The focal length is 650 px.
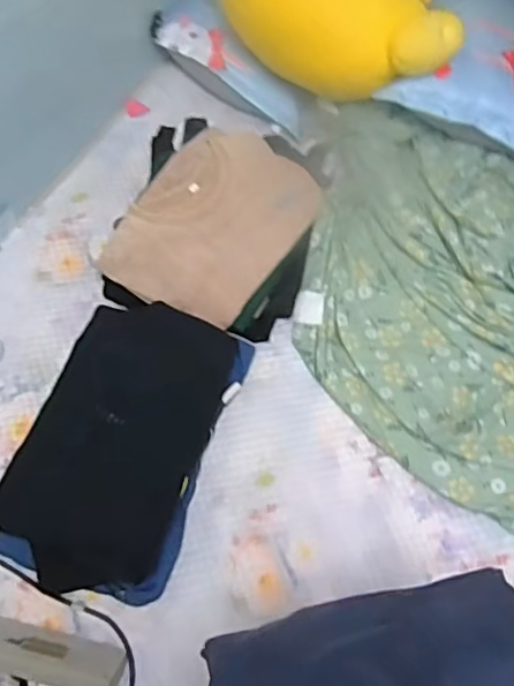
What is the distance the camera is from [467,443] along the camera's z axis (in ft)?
3.360

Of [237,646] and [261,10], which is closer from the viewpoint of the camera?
[237,646]

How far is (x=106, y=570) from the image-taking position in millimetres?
959

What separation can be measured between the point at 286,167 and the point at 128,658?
0.843 metres

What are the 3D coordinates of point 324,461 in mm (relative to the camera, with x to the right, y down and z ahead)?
(109, 189, 1061)

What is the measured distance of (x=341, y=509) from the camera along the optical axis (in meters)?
1.027

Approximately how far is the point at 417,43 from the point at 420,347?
21.82 inches

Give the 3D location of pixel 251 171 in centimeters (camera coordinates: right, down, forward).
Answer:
(-0.9, -31.9, 117.8)

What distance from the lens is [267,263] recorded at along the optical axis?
113.8cm

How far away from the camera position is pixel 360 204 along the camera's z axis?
126.0 centimetres

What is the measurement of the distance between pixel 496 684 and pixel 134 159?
3.762ft

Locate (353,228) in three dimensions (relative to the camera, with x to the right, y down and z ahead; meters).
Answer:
(0.189, -0.226, 1.259)

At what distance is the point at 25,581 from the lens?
0.983 meters

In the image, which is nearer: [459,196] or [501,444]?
[501,444]

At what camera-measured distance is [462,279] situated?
1.160m

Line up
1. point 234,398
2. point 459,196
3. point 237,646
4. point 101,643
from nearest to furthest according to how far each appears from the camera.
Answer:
point 237,646
point 101,643
point 234,398
point 459,196

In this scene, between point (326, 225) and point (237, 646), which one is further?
point (326, 225)

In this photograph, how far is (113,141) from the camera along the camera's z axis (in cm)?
136.3

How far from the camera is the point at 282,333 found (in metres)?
1.166

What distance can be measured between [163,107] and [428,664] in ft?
4.146

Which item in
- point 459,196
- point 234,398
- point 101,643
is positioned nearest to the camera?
point 101,643

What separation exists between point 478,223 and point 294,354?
0.430 m

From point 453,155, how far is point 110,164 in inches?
27.51
